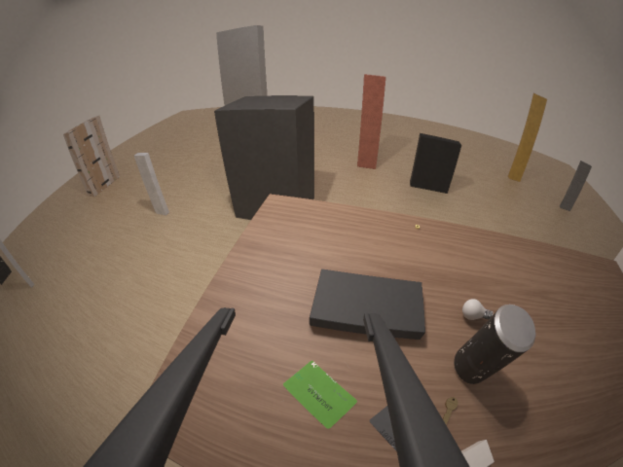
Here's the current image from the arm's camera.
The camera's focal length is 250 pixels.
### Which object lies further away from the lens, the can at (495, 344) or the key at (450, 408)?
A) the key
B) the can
A) the key

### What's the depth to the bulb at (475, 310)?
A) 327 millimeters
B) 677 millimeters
A) 327 millimeters

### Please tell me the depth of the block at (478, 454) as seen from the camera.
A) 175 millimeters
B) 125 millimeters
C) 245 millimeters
A) 175 millimeters

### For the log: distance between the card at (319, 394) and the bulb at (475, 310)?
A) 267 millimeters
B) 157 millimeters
A) 267 millimeters

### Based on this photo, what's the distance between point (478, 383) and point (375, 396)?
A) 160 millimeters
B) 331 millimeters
A) 160 millimeters

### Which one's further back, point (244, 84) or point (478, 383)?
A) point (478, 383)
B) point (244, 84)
B) point (244, 84)

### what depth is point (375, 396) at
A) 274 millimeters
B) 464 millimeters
A) 274 millimeters

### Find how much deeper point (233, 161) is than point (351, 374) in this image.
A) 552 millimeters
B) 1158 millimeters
B) 1158 millimeters

